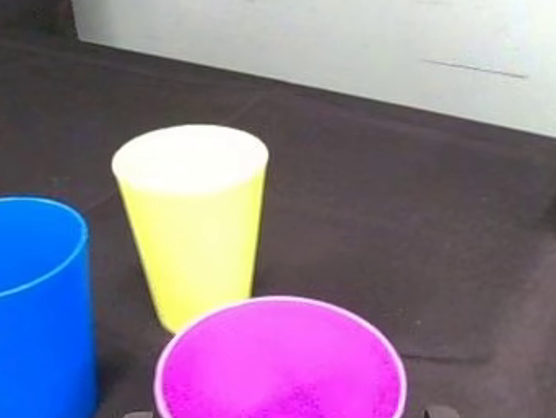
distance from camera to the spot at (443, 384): 26.8 cm.
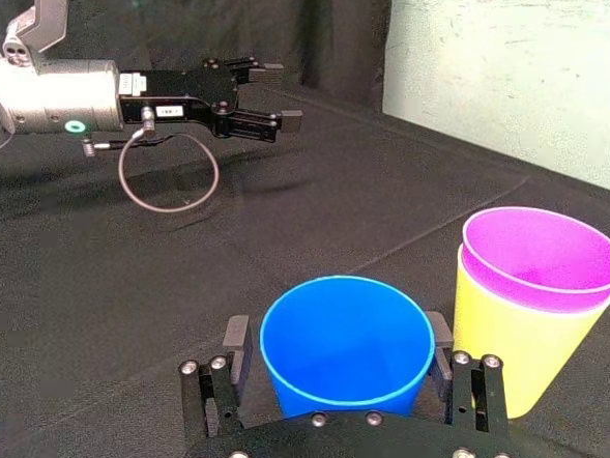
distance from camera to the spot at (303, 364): 18.6 cm.
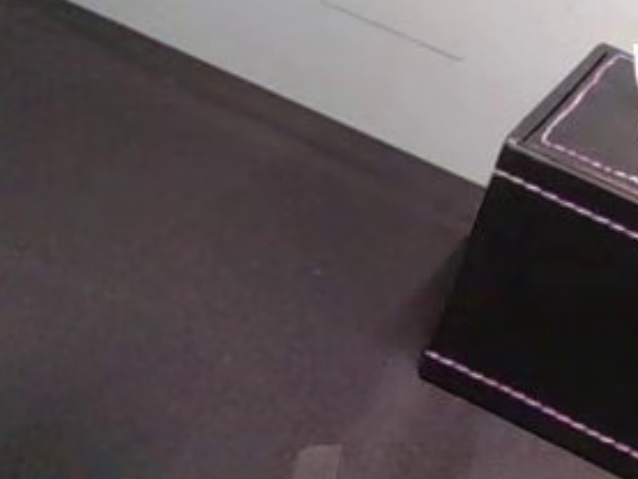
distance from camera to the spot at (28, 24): 46.7 cm.
